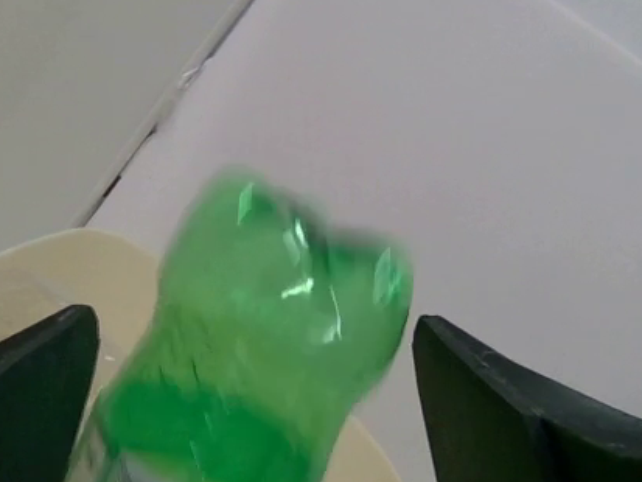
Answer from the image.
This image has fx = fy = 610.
Which is nearer to us in this shot, point (36, 237) or point (27, 89)?
A: point (36, 237) B: point (27, 89)
-> B
Depth estimate for point (184, 108), please.
A: 101.2in B: 47.6in C: 22.4in D: 215.3in
-> C
Looking at this photo, what's the depth of point (308, 115)?
A: 6.5in B: 11.6in C: 3.6in D: 20.9in
-> D
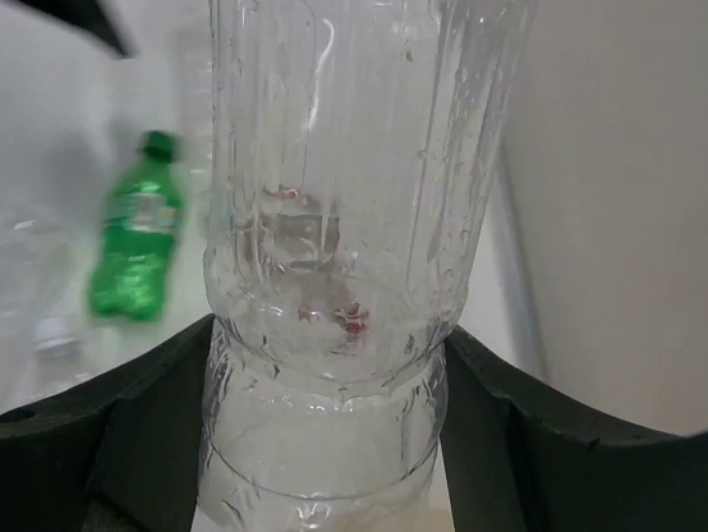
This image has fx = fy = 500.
Which is nearer to us in this shot, point (562, 312) or point (30, 329)?
A: point (562, 312) B: point (30, 329)
-> B
Depth estimate for point (166, 118), please.
A: 34.9in B: 18.9in
-> B
Looking at this photo, what's the depth of point (681, 143)?
A: 33.1in B: 17.1in
-> B
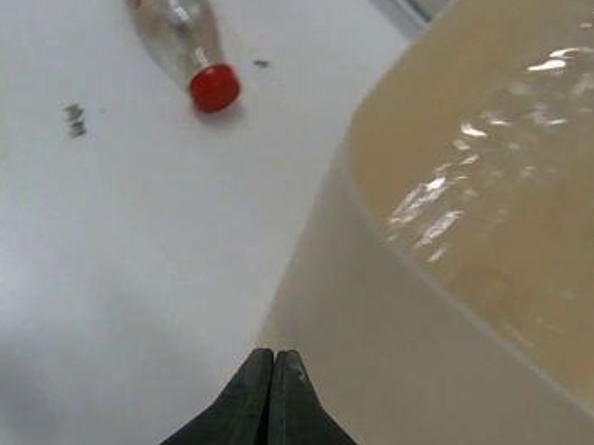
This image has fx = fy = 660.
Which is nearer to us in this shot, point (174, 115) or point (156, 300)?
A: point (156, 300) B: point (174, 115)
-> A
Depth estimate for point (361, 19), please.
A: 25.3in B: 17.9in C: 50.5in D: 35.8in
-> A
Looking at this photo, what's the depth of point (94, 120)?
A: 5.6in B: 20.4in C: 10.7in
-> B
